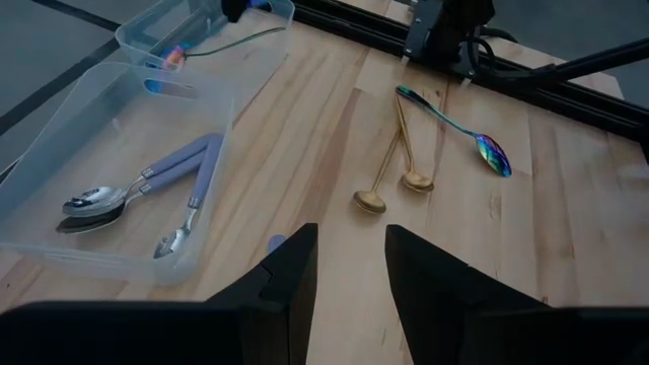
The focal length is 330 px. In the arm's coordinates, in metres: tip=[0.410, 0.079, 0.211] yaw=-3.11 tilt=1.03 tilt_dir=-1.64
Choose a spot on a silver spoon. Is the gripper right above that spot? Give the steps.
Silver spoon: at (172, 241)
Where the gripper would land: below the picture
Gap right in the picture ≈ -0.118 m
Gap up in the picture ≈ 0.089 m
Picture right, in the arm's axes = (cos(yaw), sin(yaw)) = (cos(-3.11), sin(-3.11)) = (-1.000, -0.032)
Picture up, in the arm's axes = (-sin(yaw), cos(yaw)) = (0.032, -1.000)
Move = gap right × picture right + gap up × picture up = -0.118 × (-1.000, -0.032) + 0.089 × (0.032, -1.000) = (0.121, -0.085) m
Target = tip + move = (0.410, 0.079) + (0.121, -0.085) = (0.531, -0.006) m
Length of the move = √(0.121² + (-0.085)²) = 0.148 m
Lined up (within 0.02 m)? 0.148 ≥ 0.02, so no
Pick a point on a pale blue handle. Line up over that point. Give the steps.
Pale blue handle: at (213, 150)
Where the gripper would land: below the picture
Gap right in the picture ≈ -0.108 m
Gap up in the picture ≈ 0.205 m
Picture right, in the arm's axes = (cos(yaw), sin(yaw)) = (cos(-3.11), sin(-3.11)) = (-1.000, -0.032)
Picture up, in the arm's axes = (-sin(yaw), cos(yaw)) = (0.032, -1.000)
Move = gap right × picture right + gap up × picture up = -0.108 × (-1.000, -0.032) + 0.205 × (0.032, -1.000) = (0.115, -0.202) m
Target = tip + move = (0.410, 0.079) + (0.115, -0.202) = (0.525, -0.123) m
Length of the move = √(0.115² + (-0.202)²) = 0.232 m
Lined up to begin with (within 0.02 m)? 0.232 ≥ 0.02, so no
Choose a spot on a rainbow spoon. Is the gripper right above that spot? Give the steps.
Rainbow spoon: at (492, 152)
Where the gripper would land: below the picture
Gap right in the picture ≈ 0.247 m
Gap up in the picture ≈ 0.259 m
Picture right, in the arm's axes = (cos(yaw), sin(yaw)) = (cos(-3.11), sin(-3.11)) = (-1.000, -0.032)
Picture up, in the arm's axes = (-sin(yaw), cos(yaw)) = (0.032, -1.000)
Move = gap right × picture right + gap up × picture up = 0.247 × (-1.000, -0.032) + 0.259 × (0.032, -1.000) = (-0.239, -0.267) m
Target = tip + move = (0.410, 0.079) + (-0.239, -0.267) = (0.171, -0.188) m
Length of the move = √((-0.239)² + (-0.267)²) = 0.358 m
Lined up (within 0.02 m)? 0.358 ≥ 0.02, so no
